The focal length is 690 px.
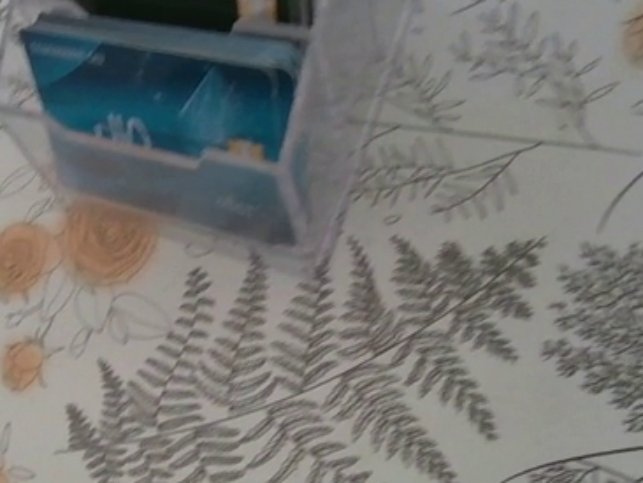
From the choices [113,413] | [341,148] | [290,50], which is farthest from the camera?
[113,413]

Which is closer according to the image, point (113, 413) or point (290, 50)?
point (290, 50)

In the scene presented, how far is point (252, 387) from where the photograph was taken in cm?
20.6

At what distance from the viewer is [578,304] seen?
186mm

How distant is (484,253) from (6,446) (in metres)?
0.17

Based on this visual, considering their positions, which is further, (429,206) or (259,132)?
(429,206)

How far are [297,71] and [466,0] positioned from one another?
73 mm

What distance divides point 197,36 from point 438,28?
77 millimetres

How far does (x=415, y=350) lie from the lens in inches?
7.69

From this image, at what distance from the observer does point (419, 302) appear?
7.82 inches

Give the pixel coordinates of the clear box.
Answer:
(187,71)

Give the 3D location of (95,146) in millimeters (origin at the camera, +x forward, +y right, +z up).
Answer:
(195, -65, 27)

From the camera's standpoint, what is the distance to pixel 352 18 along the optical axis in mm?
188

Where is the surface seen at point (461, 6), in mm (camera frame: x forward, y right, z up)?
(218, 41, 70)

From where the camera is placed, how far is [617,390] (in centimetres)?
17.9

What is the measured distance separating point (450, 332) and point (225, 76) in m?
0.09

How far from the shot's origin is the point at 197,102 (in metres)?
0.19

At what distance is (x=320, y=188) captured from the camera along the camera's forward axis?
0.630 ft
